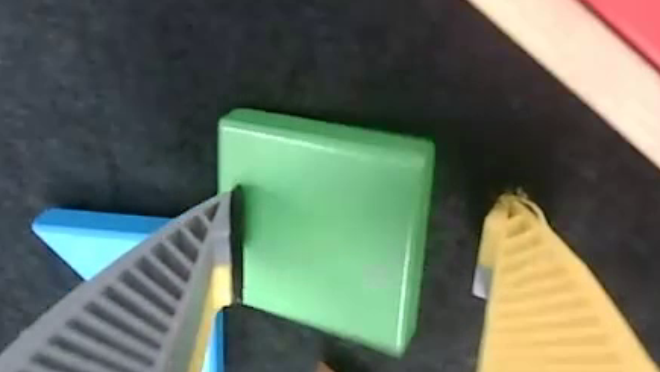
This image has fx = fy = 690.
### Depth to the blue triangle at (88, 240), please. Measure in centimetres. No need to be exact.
12 centimetres

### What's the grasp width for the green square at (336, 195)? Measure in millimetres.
30 millimetres

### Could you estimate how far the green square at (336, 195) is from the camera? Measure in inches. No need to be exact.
4 inches

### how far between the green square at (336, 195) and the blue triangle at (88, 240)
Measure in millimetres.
42 millimetres

